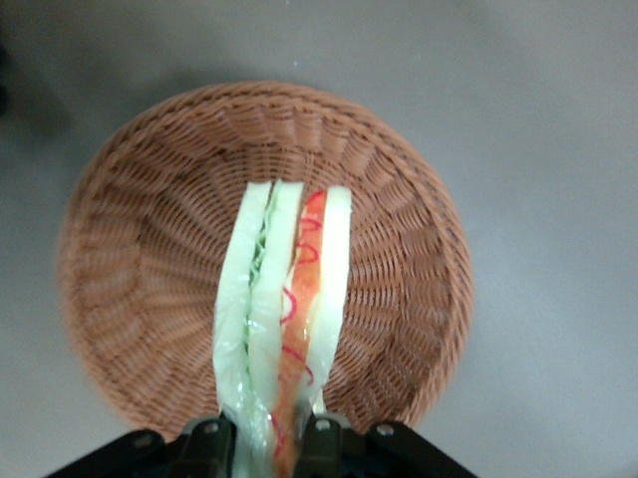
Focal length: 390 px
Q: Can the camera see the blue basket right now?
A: No.
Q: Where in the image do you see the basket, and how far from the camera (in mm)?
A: (131, 280), 313 millimetres
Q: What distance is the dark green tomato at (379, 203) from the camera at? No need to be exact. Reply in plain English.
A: This photo doesn't show any dark green tomato.
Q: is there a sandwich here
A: Yes.
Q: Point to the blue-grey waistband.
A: No blue-grey waistband in view, so I can't say.
